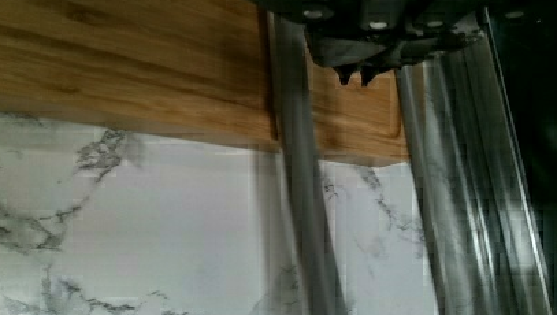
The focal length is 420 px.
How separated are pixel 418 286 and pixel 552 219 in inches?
5.44

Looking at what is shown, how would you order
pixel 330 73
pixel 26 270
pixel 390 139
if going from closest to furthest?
pixel 26 270, pixel 330 73, pixel 390 139

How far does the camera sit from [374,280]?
256 mm

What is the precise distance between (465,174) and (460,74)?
0.253ft

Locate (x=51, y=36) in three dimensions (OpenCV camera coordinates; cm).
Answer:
(-8.1, -4.3, 15.2)

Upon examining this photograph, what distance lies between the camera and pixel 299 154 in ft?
0.636

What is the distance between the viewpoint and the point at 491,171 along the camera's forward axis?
307mm

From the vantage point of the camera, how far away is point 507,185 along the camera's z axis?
30.1 cm

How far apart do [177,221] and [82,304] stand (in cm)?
4.8

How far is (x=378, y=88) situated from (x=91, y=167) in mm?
178

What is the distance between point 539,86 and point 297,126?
21.6cm

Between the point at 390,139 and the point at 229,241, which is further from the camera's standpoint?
the point at 390,139

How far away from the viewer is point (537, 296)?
11.20 inches

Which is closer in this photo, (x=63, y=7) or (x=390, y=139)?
(x=63, y=7)

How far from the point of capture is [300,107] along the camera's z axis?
199 millimetres

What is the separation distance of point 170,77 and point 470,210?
0.808ft

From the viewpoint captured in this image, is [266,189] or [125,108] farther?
[266,189]

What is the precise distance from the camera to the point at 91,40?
16.1 centimetres

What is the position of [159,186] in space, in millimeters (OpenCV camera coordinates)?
(-52, 13, 185)

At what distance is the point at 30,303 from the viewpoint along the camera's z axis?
147 mm

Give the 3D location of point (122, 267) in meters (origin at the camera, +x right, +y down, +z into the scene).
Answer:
(-0.061, 0.043, 0.168)

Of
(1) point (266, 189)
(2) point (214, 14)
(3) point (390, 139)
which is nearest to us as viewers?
(2) point (214, 14)

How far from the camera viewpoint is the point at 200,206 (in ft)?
0.640
